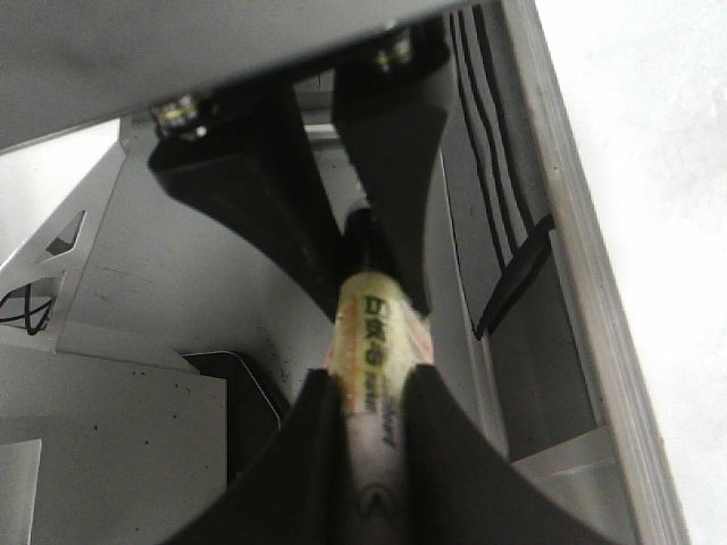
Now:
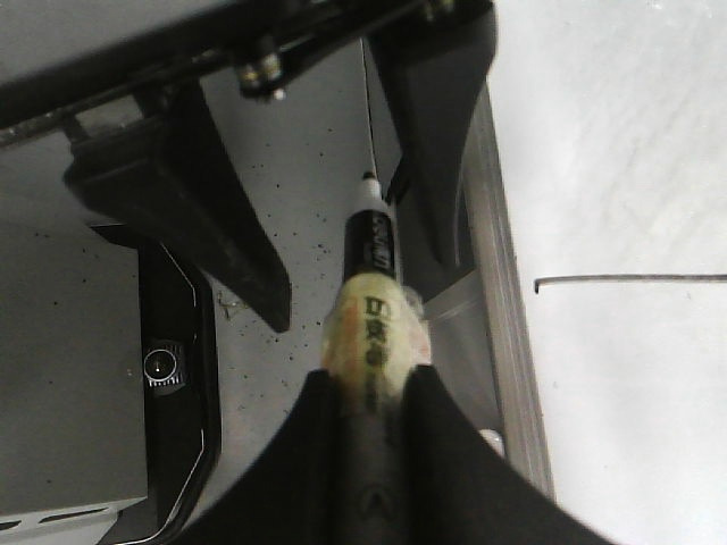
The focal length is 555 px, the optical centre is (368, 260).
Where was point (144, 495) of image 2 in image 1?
out of view
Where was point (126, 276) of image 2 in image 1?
[214, 407]
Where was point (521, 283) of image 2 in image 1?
[672, 479]
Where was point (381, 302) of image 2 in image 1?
moved
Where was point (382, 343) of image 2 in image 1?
moved
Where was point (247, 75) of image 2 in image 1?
moved
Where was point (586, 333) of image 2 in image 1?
out of view
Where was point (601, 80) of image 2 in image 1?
out of view
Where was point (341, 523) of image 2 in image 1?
on the gripper
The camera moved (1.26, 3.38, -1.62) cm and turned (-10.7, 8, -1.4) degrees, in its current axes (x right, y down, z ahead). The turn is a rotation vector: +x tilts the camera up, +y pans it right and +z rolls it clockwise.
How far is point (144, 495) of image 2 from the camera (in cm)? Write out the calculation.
Match in image 1: out of view, so can't triangulate
Depth by eye ~ 78.4 cm
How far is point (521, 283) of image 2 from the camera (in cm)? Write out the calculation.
Match in image 1: (672, 479)
Lens distortion: small
Corrected for the turn = (672, 479) rotated by (10.7, -8, 1.4) degrees = (562, 362)
Shift in y = 362 - 283 = 79 px
Pixels from centre = 362 - 260 = 102 px
Depth = (focal length * move down - pixels from centre * move ahead) / shift = (555 * 3.38 - 102 * (-1.62)) / 79 = (1875.9 - (-165.24)) / 79 = 2041.14 / 79 = 25.8 cm
